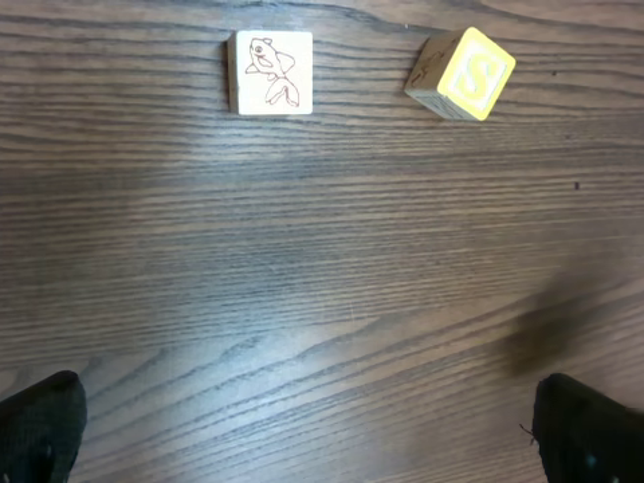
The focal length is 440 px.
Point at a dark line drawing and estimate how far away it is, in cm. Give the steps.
Pixel: (271, 65)
Edge pixels: (266, 37), (274, 104)
Size in pixels = √((274 - 266)² + (104 - 37)²) = 67 px
True size ≈ 2.4 cm
Distance from the camera = focal length · true size / size in pixels = 440 · 2.4 / 67 = 15.8 cm
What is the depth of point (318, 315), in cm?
23.7
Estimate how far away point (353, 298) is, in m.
0.24
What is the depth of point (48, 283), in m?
0.19
